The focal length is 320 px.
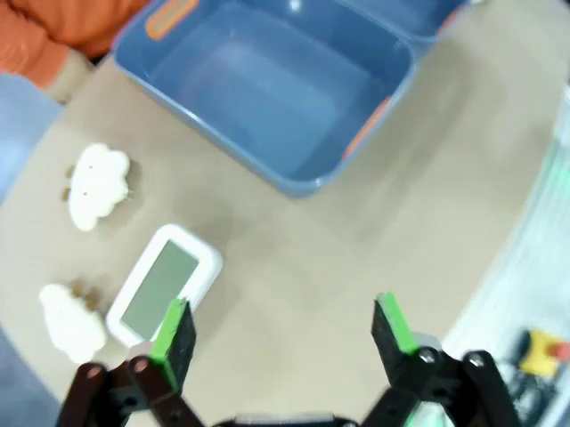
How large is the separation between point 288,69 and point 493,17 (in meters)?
0.392

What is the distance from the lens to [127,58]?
0.302m

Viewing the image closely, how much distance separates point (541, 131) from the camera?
365mm

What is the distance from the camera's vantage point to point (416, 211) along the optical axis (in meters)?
0.352

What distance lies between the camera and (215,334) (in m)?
0.337

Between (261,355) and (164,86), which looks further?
(164,86)

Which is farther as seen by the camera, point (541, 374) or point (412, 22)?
point (541, 374)

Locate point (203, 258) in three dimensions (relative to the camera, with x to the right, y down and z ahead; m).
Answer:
(-0.078, 0.038, 0.301)

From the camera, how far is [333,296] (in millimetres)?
342

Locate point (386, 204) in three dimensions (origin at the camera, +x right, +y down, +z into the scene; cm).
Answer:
(11.6, -1.6, 35.3)

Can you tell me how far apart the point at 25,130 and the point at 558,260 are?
2.255 m

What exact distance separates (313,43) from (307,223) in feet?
0.751

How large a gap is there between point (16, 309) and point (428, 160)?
59.9cm

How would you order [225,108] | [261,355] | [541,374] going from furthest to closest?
[541,374] > [225,108] > [261,355]

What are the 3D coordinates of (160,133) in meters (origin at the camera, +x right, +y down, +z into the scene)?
(-0.151, -0.103, 0.366)

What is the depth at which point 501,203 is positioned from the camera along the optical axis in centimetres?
35.3

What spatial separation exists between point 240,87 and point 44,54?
1.106 feet

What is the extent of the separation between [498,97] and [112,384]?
51.6cm

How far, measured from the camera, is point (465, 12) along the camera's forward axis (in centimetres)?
39.0

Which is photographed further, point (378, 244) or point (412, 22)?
point (412, 22)

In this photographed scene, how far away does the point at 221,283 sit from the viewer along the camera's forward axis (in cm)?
34.4

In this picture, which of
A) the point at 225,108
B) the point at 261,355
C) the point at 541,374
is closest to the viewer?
the point at 261,355

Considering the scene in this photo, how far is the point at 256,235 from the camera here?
350 mm
